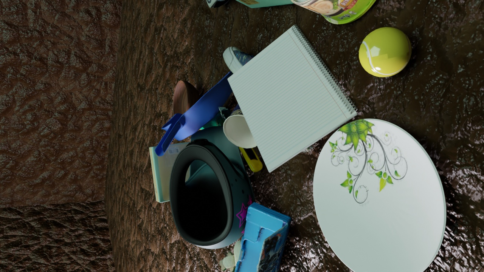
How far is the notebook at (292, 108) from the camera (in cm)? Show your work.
Edge pixels: (255, 55), (313, 143)
Real span across the view ≈ 19.4 cm
Span in pixels = √((313 − 255)² + (143 − 55)²) = 105 px
Focal length ≈ 350 px
Depth = focal length × real span / span in pixels = 350 × 19.4 / 105 = 64.7 cm
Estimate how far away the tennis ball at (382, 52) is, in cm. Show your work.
Edge pixels: (358, 52), (411, 52)
Real span across the view ≈ 7.1 cm
Span in pixels = 411 − 358 = 53 px
Depth = focal length × real span / span in pixels = 350 × 7.1 / 53 = 46.9 cm
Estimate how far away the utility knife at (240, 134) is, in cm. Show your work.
Edge pixels: (231, 113), (257, 172)
Real span across the view ≈ 14.6 cm
Span in pixels = √((257 − 231)² + (172 − 113)²) = 64 px
Depth = focal length × real span / span in pixels = 350 × 14.6 / 64 = 79.8 cm
